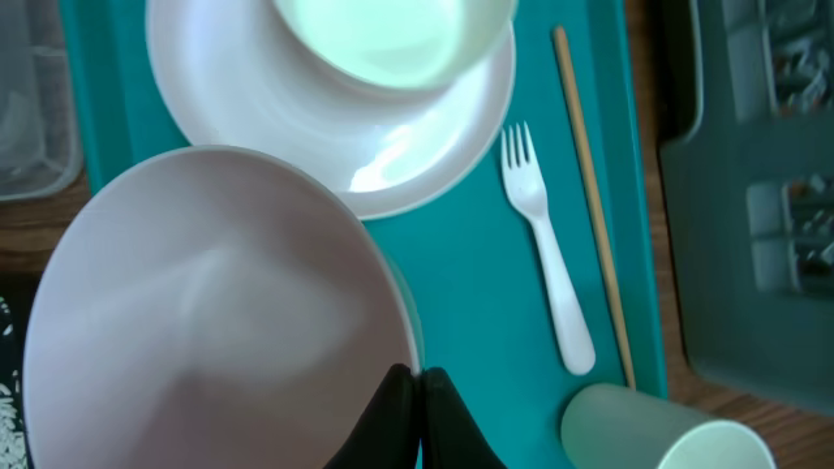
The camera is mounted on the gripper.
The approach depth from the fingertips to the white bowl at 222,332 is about 62 mm.
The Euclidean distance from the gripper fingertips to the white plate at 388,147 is 165 mm.
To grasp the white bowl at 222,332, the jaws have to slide left.
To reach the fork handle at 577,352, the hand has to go right.
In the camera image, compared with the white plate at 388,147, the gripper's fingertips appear lower.
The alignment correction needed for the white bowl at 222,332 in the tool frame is 77 mm left and 36 mm down.
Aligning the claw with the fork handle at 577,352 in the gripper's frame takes 100 mm right and 109 mm down.
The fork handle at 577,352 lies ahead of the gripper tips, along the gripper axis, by 134 mm.
